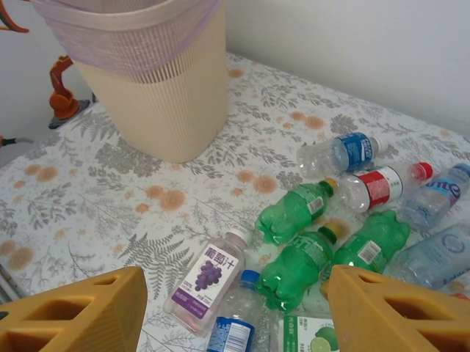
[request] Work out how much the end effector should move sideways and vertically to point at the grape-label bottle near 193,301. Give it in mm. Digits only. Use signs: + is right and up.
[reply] (-57, -246)
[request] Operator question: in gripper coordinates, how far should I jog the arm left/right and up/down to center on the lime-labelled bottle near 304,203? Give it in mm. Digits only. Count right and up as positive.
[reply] (103, -160)
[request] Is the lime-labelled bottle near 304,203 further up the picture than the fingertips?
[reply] yes
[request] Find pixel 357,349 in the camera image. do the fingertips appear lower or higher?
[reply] higher
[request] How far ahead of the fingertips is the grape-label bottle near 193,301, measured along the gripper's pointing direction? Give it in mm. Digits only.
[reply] 199
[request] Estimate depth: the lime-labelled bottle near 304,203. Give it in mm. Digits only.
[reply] 439
